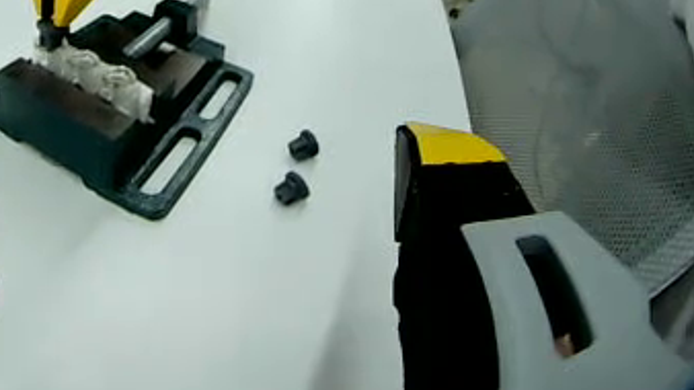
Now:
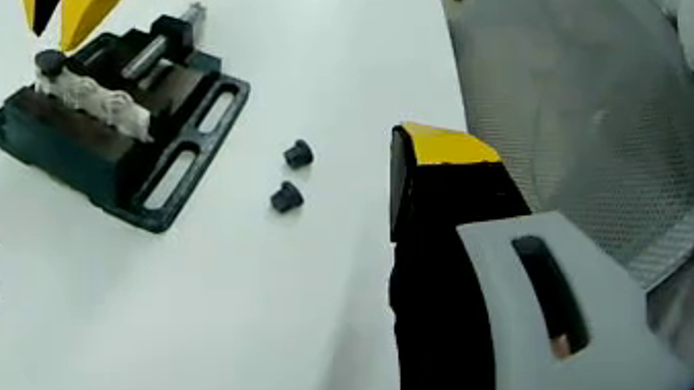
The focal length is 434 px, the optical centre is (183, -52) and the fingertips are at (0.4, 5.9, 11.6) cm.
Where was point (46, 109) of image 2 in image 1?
[41, 83]
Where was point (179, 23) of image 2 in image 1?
[184, 6]
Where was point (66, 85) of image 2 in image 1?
[65, 57]
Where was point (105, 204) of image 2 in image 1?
[101, 187]
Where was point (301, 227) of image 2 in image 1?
[305, 220]
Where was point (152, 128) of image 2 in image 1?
[154, 108]
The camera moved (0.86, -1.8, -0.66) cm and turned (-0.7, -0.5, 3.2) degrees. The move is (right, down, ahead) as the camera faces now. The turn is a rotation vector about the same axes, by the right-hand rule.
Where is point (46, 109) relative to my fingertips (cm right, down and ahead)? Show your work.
Same point in image 1: (41, 83)
Lens distortion: too large to triangulate
Depth by eye ≈ 22.5 cm
Right of the camera ≈ -7.8 cm
Down from the camera ≈ 9.2 cm
Offset = (right, down, depth) - fingertips = (-7.8, 9.2, 22.5) - (0.4, 5.9, 11.6) = (-8.2, 3.3, 10.9) cm
Is that point where the fingertips would close? no
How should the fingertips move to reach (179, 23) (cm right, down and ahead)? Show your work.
Same point in image 1: (184, 6)
Lens distortion: small
Corrected for the turn = (184, 6) rotated by (0.7, 0.5, -3.2) degrees = (191, 0)
Parallax in y = 0 - 23 = -23 px
Pixels from centre = 0 - (-52) = 52 px
Depth = (focal length × move down - pixels from centre × move ahead) / parallax = (434 × (-1.8) - 52 × (-0.66)) / (-23) = (-781.2 - (-34.32)) / (-23) = -746.88 / (-23) = 32.5 cm
Right of the camera = (x - centre x) × depth / focal length = (179 - 183) × 32.5 / 434 = -0.3 cm
Down from the camera = (y - centre y) × depth / focal length = (23 - (-52)) × 32.5 / 434 = 5.6 cm
Offset = (right, down, depth) - fingertips = (-0.3, 5.6, 32.5) - (0.4, 5.9, 11.6) = (-0.7, -0.3, 20.9) cm
Is that point where the fingertips would close? no
